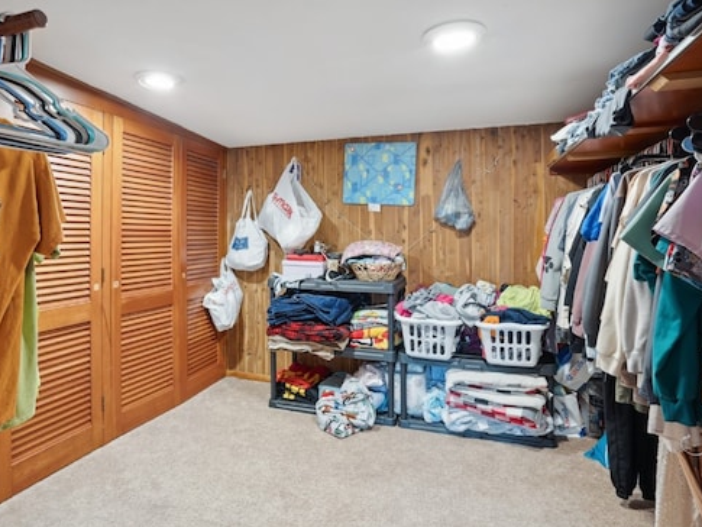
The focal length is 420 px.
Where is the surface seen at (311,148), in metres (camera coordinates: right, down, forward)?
(-0.33, -0.93, 3.35)

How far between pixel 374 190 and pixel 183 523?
2.40 metres

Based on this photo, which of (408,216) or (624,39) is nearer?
(624,39)

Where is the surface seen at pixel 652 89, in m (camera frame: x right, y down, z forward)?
(0.87, -0.51, 1.30)

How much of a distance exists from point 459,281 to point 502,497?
1.46 m

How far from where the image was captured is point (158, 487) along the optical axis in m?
1.96

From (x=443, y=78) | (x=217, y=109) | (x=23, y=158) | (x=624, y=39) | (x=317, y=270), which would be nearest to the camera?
(x=23, y=158)

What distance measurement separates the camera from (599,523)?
188cm

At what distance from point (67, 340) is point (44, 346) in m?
0.13

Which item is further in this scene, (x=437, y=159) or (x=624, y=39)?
(x=437, y=159)

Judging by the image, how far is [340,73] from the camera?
1.97 m

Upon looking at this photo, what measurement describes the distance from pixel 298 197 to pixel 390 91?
1241 millimetres

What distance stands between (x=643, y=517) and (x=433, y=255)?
180cm

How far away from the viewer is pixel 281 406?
296 cm

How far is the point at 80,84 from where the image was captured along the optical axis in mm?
2005

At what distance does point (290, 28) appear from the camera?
5.01 feet

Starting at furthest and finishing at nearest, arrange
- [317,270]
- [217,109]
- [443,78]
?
[317,270] > [217,109] > [443,78]

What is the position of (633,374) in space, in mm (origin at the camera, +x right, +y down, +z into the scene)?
(852, 335, 1377)

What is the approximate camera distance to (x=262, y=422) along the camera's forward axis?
272 centimetres

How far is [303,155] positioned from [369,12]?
198 centimetres

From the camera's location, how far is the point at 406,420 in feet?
9.05

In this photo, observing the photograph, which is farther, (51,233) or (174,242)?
(174,242)

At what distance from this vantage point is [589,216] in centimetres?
181
